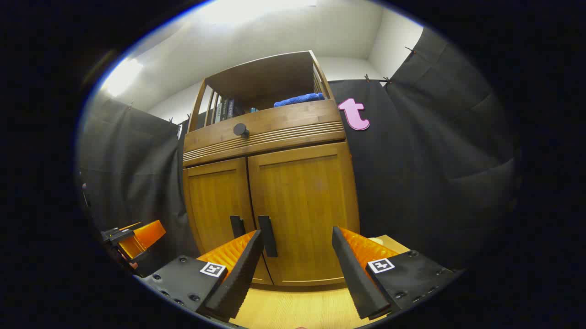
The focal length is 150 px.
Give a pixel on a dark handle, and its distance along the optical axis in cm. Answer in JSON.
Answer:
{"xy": [268, 235], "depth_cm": 35.7}

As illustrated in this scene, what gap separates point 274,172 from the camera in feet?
1.290

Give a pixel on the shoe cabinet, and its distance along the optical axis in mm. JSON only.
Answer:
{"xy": [270, 183], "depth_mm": 392}

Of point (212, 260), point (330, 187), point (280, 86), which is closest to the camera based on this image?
point (212, 260)

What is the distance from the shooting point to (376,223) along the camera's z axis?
0.850m

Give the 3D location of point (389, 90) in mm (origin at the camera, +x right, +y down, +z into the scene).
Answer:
(769, -709, 833)

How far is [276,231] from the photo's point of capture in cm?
37.3

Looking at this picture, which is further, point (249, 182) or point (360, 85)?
point (360, 85)

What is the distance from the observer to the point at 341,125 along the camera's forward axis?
0.378 m

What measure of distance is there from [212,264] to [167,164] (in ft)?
4.574

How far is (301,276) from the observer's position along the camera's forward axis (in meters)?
0.347

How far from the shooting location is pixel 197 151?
0.452 meters

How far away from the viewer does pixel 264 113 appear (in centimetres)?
43.4

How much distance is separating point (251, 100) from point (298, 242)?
96.3 centimetres

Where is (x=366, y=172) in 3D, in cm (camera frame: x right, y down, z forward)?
(49.5, 3.4, 90.7)

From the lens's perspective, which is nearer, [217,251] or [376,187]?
[217,251]

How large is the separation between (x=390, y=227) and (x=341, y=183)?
871 mm

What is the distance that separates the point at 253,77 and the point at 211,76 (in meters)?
0.257

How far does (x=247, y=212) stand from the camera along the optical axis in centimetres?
39.4
